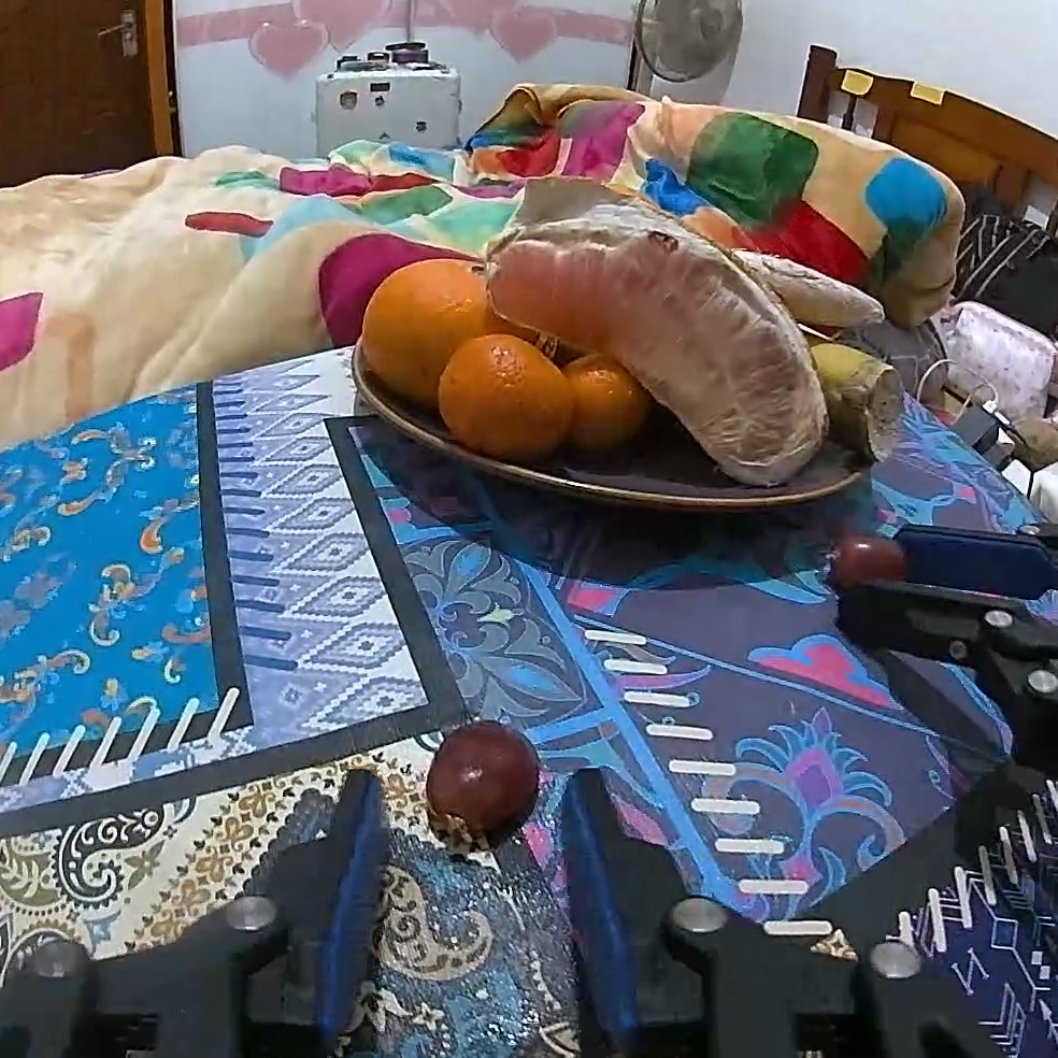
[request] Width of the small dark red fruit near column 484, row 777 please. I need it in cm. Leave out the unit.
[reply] 2.2
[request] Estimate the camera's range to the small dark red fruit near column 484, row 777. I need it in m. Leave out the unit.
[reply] 0.121
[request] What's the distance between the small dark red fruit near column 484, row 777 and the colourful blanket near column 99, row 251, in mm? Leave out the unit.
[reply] 560
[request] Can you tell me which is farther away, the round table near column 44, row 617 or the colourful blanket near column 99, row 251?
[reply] colourful blanket
